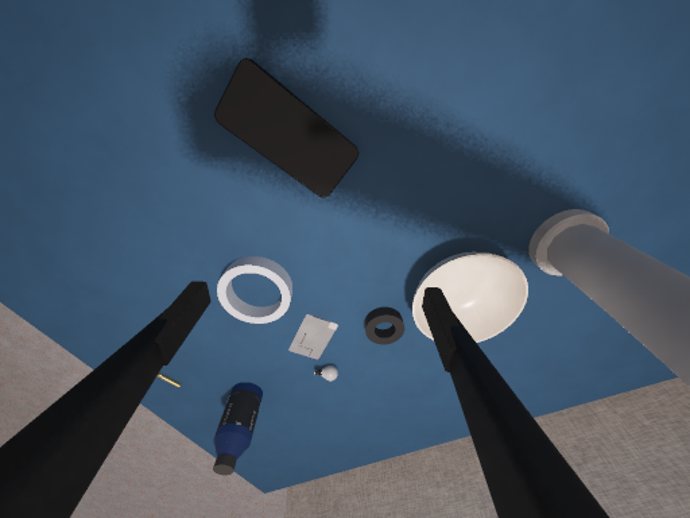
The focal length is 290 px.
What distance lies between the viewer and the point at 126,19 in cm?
27.4

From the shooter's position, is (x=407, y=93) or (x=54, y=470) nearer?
(x=54, y=470)

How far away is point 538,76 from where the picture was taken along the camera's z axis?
0.990 ft

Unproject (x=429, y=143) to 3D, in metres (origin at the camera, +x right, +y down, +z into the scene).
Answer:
(0.096, -0.131, 0.332)

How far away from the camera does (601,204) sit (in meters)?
0.371

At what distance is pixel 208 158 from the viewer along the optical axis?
1.104 feet

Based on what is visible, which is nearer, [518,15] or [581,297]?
[518,15]

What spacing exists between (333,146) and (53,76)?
11.38 inches

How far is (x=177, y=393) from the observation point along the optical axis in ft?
1.764

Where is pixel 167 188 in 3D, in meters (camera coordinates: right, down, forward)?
(-0.213, -0.085, 0.352)

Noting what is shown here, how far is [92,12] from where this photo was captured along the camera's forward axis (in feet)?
0.890

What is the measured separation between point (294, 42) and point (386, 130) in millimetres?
123

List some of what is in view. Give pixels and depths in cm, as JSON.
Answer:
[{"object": "card", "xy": [313, 336], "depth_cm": 47.3}, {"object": "bowl", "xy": [476, 293], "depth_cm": 43.1}, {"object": "bottle", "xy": [236, 425], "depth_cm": 45.8}, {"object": "phone", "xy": [285, 128], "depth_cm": 31.5}, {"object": "bulb", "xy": [328, 372], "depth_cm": 48.9}]

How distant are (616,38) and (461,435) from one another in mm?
675

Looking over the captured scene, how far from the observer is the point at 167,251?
394 mm

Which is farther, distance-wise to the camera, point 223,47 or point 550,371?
point 550,371

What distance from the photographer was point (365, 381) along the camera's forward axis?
0.530 metres

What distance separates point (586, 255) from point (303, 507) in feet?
2.877
